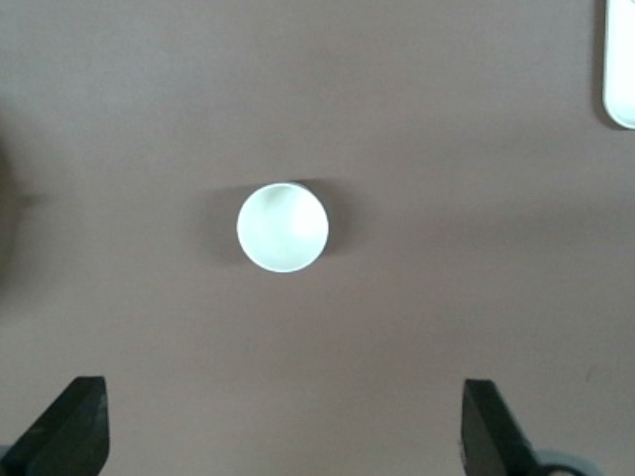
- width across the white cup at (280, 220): 8 centimeters.
